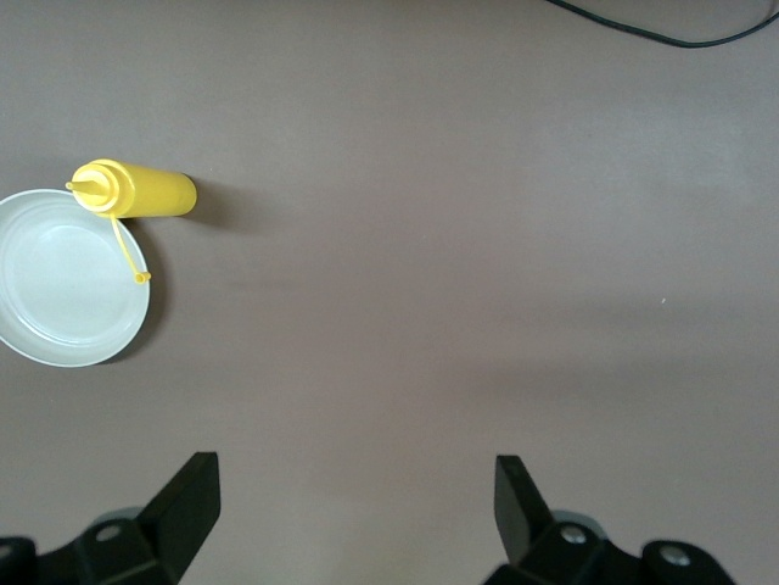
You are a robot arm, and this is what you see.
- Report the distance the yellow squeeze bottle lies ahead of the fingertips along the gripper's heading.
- 8.8 inches
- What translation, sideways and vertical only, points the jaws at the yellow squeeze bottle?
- Left: 8.3 inches and up: 4.7 inches
